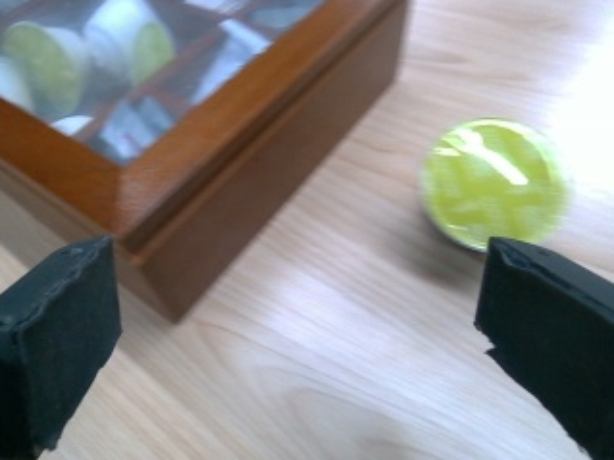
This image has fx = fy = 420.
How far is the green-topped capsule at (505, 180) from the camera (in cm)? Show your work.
Real size ≈ 5.1 cm
Endpoints: (424, 195), (562, 170)
Apparent size = √((562 - 424)² + (195 - 170)²) = 140 px
Distance from the camera = focal length × real size / apparent size = 420 × 5.1 / 140 = 15.3 cm
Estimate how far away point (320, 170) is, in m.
0.217
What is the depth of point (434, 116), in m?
0.231
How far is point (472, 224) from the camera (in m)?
0.155
